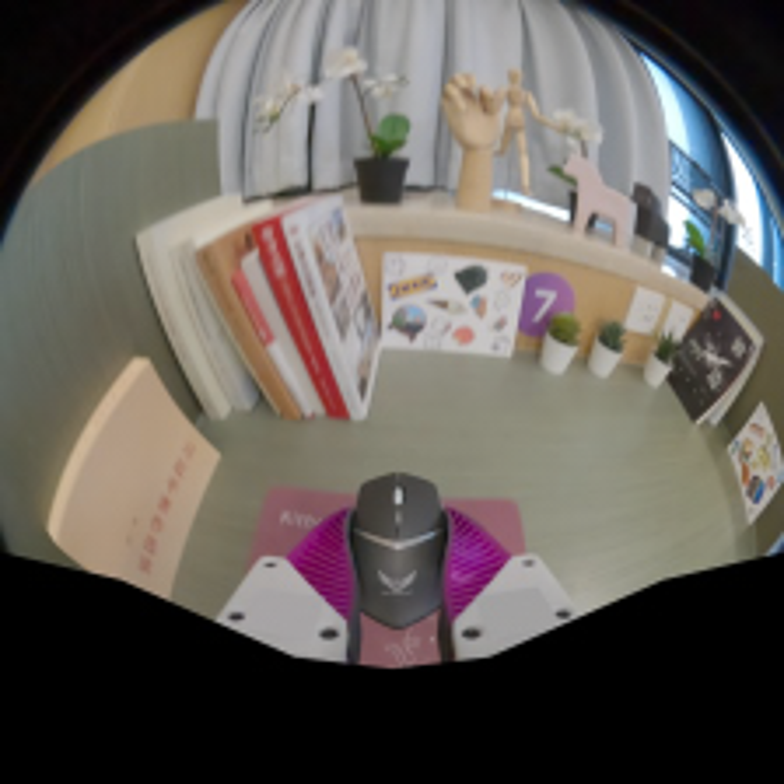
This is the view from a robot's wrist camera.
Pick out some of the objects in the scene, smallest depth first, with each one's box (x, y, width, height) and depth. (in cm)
white book: [136, 196, 106, 224], 21.1 cm
red book: [252, 200, 98, 220], 23.7 cm
white book: [280, 196, 102, 224], 27.1 cm
white book: [175, 245, 84, 168], 30.5 cm
white book: [242, 248, 84, 168], 31.2 cm
pink horse figurine: [564, 154, 73, 94], 35.9 cm
small potted plant: [539, 312, 42, 62], 41.6 cm
small potted plant: [588, 322, 38, 56], 42.1 cm
sticker sheet: [382, 252, 146, 105], 44.1 cm

